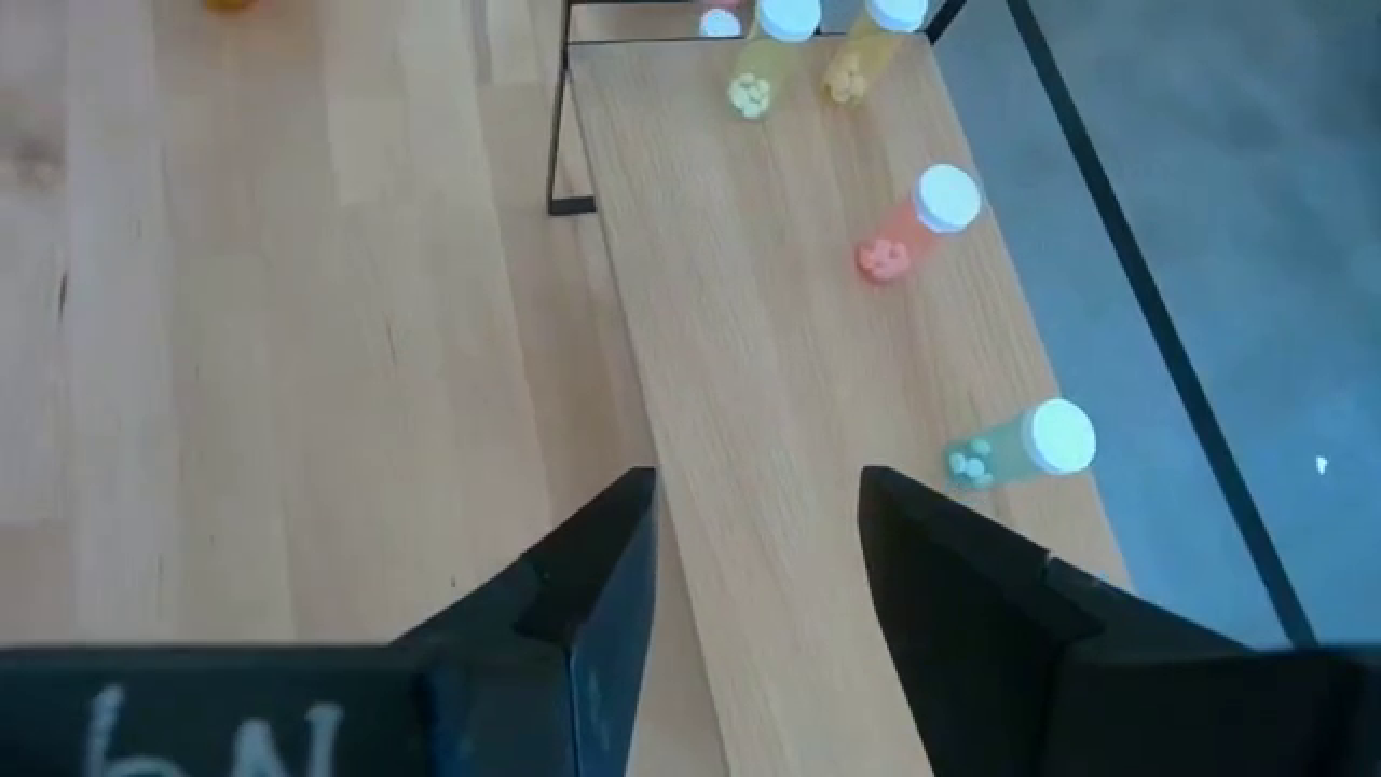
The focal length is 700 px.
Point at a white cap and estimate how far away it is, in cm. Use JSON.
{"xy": [1058, 428], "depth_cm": 25.1}
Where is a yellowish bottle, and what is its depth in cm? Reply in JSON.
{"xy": [784, 35], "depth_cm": 28.1}
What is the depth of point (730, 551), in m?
0.273
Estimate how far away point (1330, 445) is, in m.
1.613
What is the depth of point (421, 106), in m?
0.454
